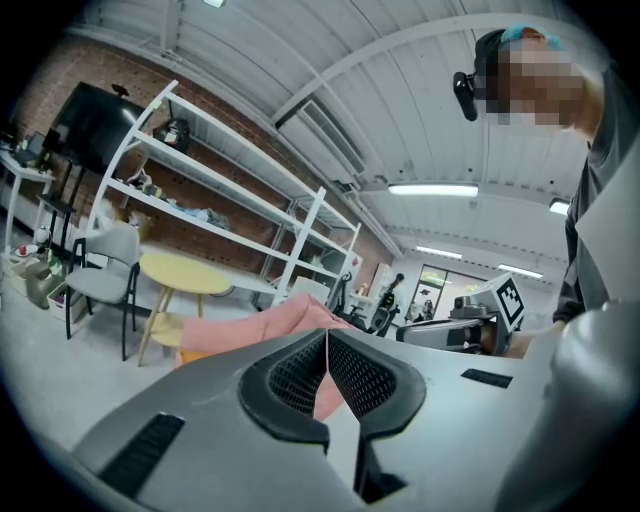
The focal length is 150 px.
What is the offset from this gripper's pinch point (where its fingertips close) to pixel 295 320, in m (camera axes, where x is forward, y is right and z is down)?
(0.713, -0.173, 0.318)

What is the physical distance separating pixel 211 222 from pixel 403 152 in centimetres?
242.6

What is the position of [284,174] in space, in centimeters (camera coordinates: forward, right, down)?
(147.4, -42.4, -87.5)

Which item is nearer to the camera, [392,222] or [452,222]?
[452,222]

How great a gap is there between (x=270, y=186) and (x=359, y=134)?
4.714 ft

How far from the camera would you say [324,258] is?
283.2 centimetres

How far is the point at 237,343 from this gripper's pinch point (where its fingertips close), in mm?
775

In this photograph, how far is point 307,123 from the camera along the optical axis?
5.025 feet

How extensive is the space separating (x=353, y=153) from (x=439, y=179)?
1350 mm

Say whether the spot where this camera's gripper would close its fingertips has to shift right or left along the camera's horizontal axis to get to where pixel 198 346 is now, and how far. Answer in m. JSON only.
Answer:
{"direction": "left", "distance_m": 0.563}

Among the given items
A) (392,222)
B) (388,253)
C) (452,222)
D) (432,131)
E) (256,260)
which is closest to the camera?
(432,131)

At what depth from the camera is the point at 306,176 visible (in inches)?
93.02

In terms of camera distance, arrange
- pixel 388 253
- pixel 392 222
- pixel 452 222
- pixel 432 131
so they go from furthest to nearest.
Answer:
pixel 388 253
pixel 392 222
pixel 452 222
pixel 432 131

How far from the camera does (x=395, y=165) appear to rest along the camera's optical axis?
198.6 centimetres

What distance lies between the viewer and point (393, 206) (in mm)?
3138

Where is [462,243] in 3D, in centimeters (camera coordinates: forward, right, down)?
(283.9, 327.2, -30.0)

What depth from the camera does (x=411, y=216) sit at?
3.162 metres

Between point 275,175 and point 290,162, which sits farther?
point 290,162

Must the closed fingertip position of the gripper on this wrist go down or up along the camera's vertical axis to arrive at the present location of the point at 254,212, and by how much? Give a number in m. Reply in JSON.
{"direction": "up", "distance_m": 0.660}

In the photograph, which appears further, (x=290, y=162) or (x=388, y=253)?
(x=388, y=253)

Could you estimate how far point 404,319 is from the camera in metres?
4.791

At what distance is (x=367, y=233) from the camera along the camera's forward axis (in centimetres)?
405.3

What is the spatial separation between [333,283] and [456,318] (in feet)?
7.721

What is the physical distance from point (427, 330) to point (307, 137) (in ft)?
7.660

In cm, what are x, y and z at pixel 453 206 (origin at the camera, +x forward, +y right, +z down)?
(217.4, 233.9, -90.1)

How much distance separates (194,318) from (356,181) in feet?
9.574

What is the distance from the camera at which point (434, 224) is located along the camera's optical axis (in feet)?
9.857
